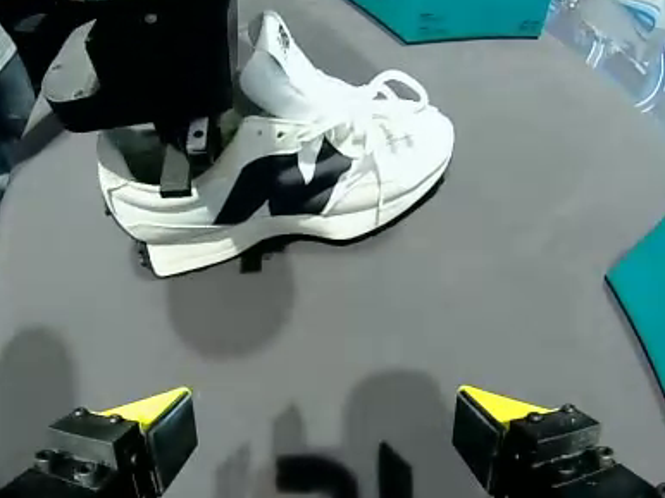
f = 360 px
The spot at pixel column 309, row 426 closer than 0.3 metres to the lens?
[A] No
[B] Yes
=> B
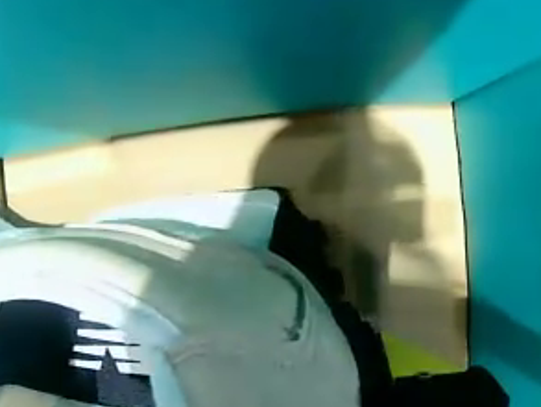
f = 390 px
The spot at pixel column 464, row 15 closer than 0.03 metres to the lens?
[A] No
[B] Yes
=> A
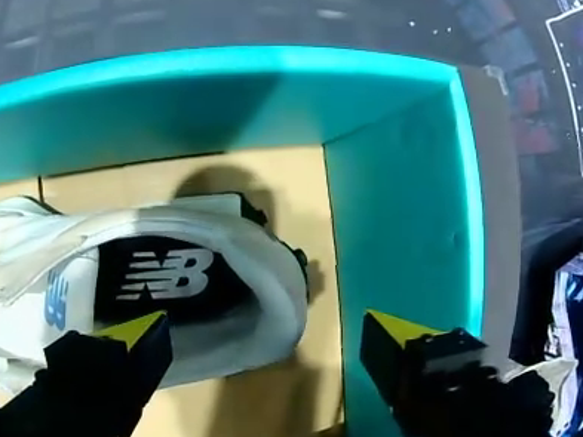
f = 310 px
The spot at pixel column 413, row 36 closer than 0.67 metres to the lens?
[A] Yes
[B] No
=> A
